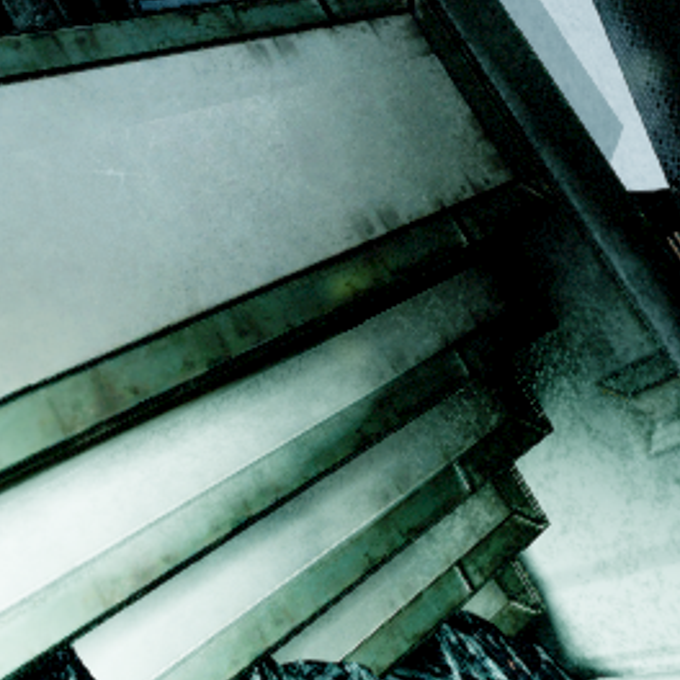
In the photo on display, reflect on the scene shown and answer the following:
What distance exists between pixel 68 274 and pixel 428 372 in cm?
52

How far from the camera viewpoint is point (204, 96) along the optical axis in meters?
1.01

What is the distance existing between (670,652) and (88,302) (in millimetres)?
1146

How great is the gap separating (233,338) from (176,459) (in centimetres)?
18

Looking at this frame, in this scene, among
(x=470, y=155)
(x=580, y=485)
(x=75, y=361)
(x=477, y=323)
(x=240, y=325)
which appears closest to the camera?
(x=75, y=361)

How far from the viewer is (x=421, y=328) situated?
1.21 m

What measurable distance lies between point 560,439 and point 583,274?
0.34 metres

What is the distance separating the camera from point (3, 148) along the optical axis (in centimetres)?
89

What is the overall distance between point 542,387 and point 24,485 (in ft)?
2.78

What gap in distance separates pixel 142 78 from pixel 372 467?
64cm

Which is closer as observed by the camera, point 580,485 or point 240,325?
point 240,325

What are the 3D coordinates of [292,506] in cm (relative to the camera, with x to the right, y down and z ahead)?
(-5, 22, 121)

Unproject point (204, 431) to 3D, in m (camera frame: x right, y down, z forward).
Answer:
(-0.15, 0.10, 1.04)

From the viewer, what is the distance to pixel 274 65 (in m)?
1.07

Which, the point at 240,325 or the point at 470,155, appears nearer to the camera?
the point at 240,325

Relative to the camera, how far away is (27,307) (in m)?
0.85

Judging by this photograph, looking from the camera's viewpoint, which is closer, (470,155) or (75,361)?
(75,361)

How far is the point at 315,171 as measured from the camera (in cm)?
104

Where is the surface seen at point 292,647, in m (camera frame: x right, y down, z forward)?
(-0.05, 0.43, 1.31)

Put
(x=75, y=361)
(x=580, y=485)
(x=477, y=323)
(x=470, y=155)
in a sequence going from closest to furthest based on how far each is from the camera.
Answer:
1. (x=75, y=361)
2. (x=470, y=155)
3. (x=477, y=323)
4. (x=580, y=485)

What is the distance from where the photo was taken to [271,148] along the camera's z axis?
103 cm

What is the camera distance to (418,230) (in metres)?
1.08

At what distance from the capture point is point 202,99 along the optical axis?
1.01 meters
